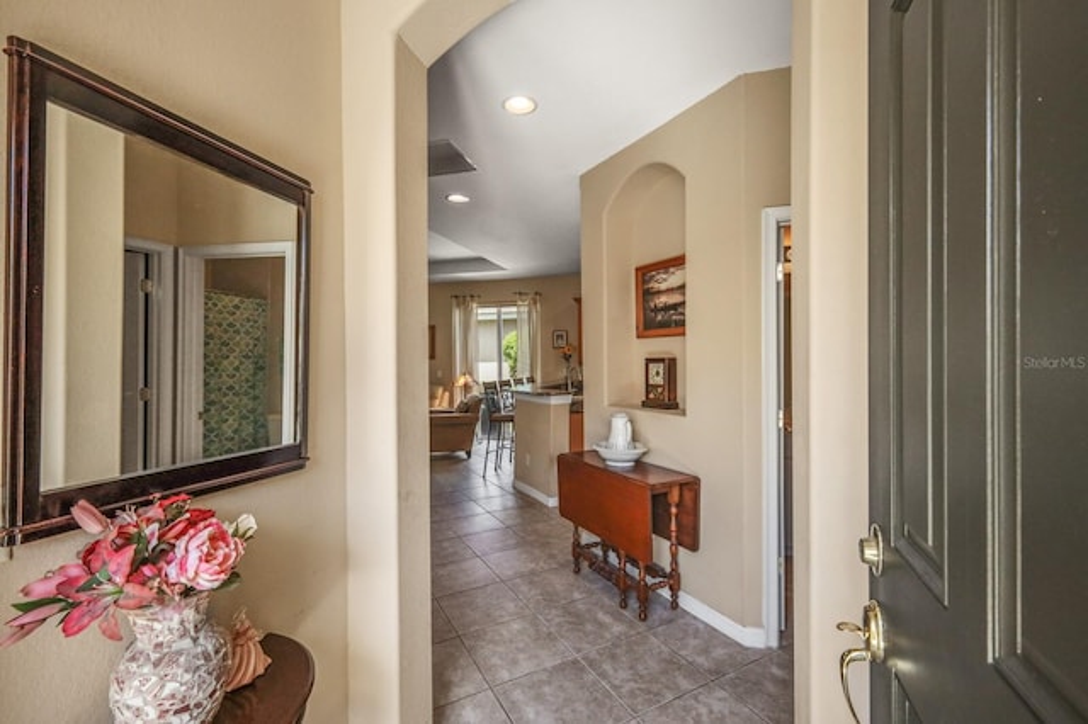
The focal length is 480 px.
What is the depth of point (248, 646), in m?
1.04
